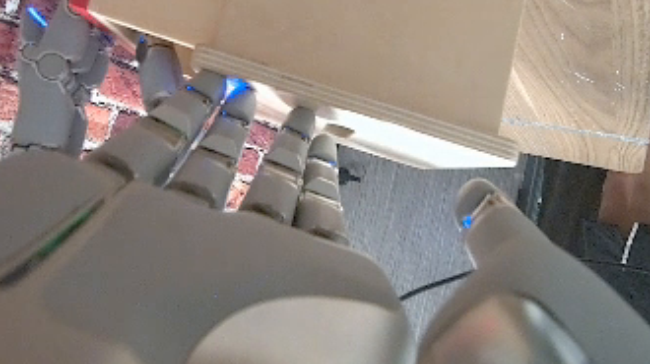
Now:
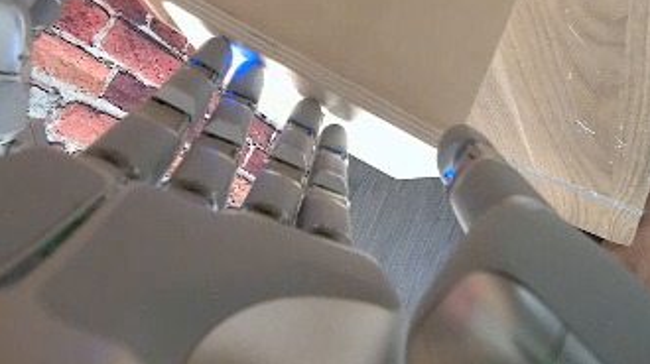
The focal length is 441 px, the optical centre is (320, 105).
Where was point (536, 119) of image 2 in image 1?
[535, 78]
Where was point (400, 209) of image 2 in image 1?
[411, 184]
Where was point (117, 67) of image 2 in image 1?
[117, 108]
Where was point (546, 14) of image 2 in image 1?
out of view
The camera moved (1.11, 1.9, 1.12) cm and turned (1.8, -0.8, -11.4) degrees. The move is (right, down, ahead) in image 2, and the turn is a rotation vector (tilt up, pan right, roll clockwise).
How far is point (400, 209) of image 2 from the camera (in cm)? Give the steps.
In image 1: (411, 184)
Lens distortion: small, but non-square pixels can throw off triangulation
Depth ~ 232.6 cm
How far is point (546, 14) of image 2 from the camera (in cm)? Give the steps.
In image 1: out of view, so can't triangulate
Depth ~ 26.7 cm
